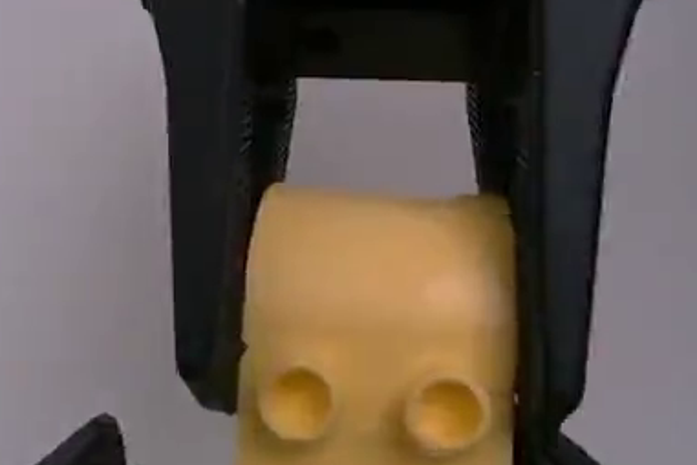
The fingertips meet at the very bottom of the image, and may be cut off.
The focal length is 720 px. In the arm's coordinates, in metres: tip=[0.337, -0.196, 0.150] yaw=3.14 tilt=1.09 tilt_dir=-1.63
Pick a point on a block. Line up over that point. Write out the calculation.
Block: at (377, 323)
Spot straight below the gripper: (313, 451)
Error right in the picture ≈ 0.005 m
Error up in the picture ≈ 0.006 m
Picture right, in the arm's axes = (cos(yaw), sin(yaw)) = (cos(3.14), sin(3.14)) = (-1.000, 0.002)
Picture up, in the arm's axes = (-sin(yaw), cos(yaw)) = (-0.002, -1.000)
Move = error right × picture right + error up × picture up = 0.005 × (-1.000, 0.002) + 0.006 × (-0.002, -1.000) = (-0.005, -0.006) m
New position = tip + move = (0.337, -0.196) + (-0.005, -0.006) = (0.332, -0.202) m
Length of the move = √((-0.005)² + (-0.006)²) = 0.008 m
Lined up before moving (within 0.02 m)? 0.008 < 0.02, so yes
